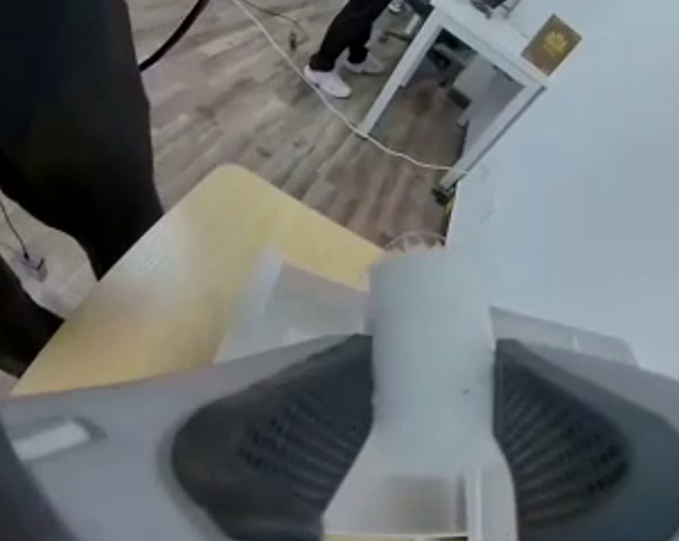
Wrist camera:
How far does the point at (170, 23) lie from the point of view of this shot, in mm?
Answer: About 1295 millimetres
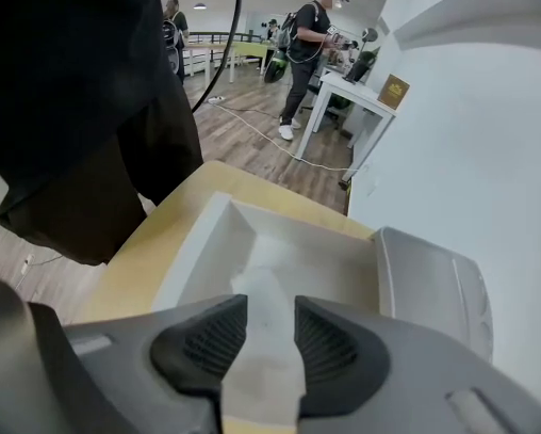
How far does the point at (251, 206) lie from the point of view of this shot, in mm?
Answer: About 178 millimetres
